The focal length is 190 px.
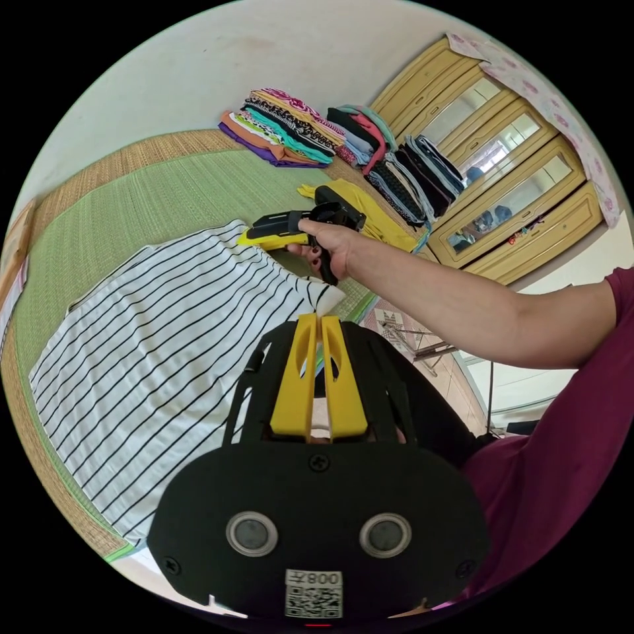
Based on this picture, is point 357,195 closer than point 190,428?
No

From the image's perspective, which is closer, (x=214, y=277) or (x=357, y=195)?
(x=214, y=277)

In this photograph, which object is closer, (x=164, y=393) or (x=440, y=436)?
(x=164, y=393)

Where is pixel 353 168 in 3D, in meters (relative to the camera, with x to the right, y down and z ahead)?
(0.310, -1.362, 1.290)

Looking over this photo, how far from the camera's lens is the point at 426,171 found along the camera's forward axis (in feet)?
3.323

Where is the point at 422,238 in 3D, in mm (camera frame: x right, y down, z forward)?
(901, -728, 1353)

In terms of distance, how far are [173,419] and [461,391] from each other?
383.6 cm

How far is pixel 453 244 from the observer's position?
5.876ft

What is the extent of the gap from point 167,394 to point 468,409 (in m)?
4.188

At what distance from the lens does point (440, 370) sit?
93.83 inches

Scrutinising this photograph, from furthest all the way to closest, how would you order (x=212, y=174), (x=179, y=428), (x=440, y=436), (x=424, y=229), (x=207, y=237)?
(x=424, y=229) > (x=212, y=174) > (x=207, y=237) > (x=440, y=436) > (x=179, y=428)

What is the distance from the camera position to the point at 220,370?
0.335m

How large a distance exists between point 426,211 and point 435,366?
2.080 meters

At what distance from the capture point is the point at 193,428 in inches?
10.45

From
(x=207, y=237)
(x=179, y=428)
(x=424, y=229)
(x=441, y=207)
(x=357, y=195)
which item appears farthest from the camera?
(x=424, y=229)

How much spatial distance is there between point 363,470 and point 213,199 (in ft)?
2.575

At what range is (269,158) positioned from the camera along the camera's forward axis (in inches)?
29.00

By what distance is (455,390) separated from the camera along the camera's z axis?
2483 mm

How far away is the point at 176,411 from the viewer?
264 millimetres

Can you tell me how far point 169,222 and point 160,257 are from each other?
0.160 m

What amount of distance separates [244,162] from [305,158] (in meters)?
0.379

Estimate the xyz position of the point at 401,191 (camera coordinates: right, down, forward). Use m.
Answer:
(0.664, -1.050, 1.183)

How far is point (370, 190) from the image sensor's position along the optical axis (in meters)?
1.231
